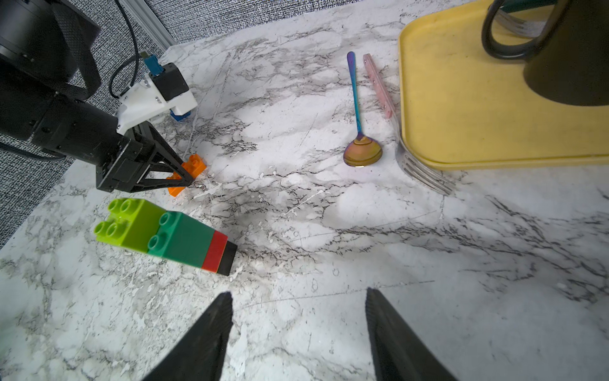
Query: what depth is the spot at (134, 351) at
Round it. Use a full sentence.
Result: The depth of the spot at (134, 351) is 23 cm.
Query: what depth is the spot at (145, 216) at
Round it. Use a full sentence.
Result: The depth of the spot at (145, 216) is 15 cm.
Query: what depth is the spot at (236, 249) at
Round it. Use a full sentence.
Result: The depth of the spot at (236, 249) is 24 cm.
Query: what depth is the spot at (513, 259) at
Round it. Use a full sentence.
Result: The depth of the spot at (513, 259) is 15 cm.
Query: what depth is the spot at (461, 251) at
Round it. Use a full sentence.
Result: The depth of the spot at (461, 251) is 17 cm.
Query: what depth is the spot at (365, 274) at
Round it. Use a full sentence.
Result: The depth of the spot at (365, 274) is 18 cm.
